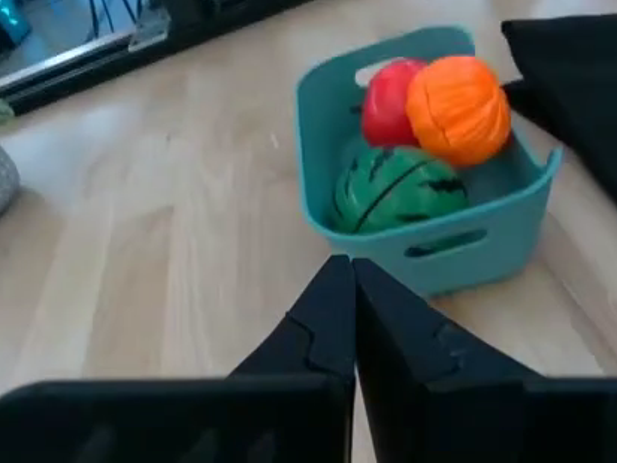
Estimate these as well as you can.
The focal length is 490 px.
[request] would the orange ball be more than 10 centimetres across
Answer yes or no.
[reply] No.
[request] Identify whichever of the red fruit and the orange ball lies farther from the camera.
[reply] The red fruit.
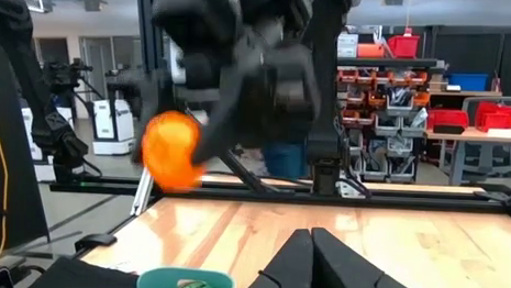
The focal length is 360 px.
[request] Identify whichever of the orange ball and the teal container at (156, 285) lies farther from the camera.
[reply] The teal container.
